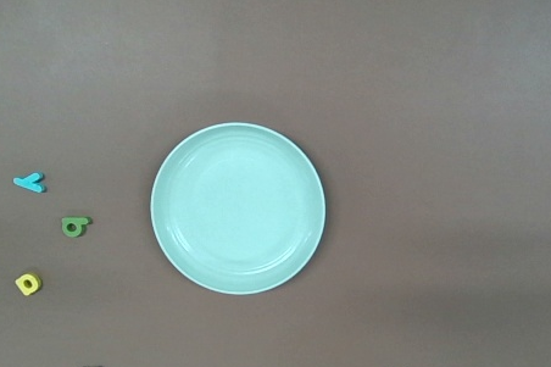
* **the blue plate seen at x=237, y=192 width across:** 19.7 cm
